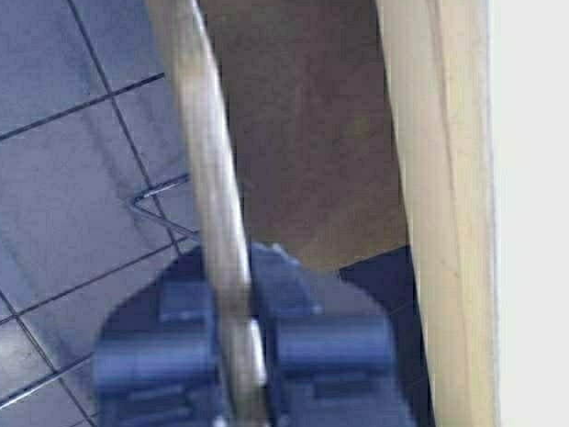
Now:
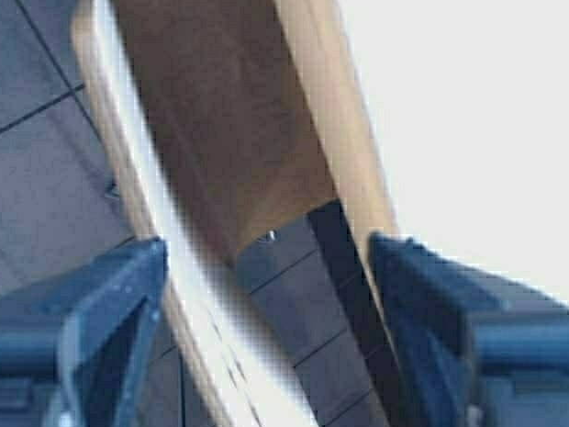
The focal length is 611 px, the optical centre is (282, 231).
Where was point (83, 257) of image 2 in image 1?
[97, 268]
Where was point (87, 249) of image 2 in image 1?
[103, 260]
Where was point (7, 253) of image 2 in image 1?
[19, 256]
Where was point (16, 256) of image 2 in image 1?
[28, 260]
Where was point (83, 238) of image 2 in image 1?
[101, 248]
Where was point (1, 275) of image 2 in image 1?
[9, 278]
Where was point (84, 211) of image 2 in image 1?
[106, 221]
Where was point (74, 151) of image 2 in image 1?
[104, 157]
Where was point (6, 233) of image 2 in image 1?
[21, 235]
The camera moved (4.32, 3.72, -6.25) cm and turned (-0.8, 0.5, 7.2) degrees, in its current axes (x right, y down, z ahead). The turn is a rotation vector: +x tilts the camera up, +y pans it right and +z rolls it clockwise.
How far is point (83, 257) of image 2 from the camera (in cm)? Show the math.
In image 1: (97, 268)
Lens distortion: small
Without the rotation = (97, 268) rotated by (0.8, -0.5, -7.2) degrees = (97, 283)
Disparity in y = 283 − 257 = 26 px
Pixels from centre = 283 − 231 = 52 px
Depth = (focal length × move down − pixels from centre × move ahead) ÷ disparity = (611 × 3.72 − 52 × (-6.25)) ÷ 26 = (2272.92 − (-325)) ÷ 26 = 2597.92 ÷ 26 = 99.9 cm
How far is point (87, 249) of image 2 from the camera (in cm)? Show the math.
In image 1: (103, 260)
Lens distortion: small
Without the rotation = (103, 260) rotated by (0.8, -0.5, -7.2) degrees = (102, 274)
Disparity in y = 274 − 249 = 25 px
Pixels from centre = 274 − 231 = 43 px
Depth = (focal length × move down − pixels from centre × move ahead) ÷ disparity = (611 × 3.72 − 43 × (-6.25)) ÷ 25 = (2272.92 − (-268.75)) ÷ 25 = 2541.67 ÷ 25 = 101.7 cm
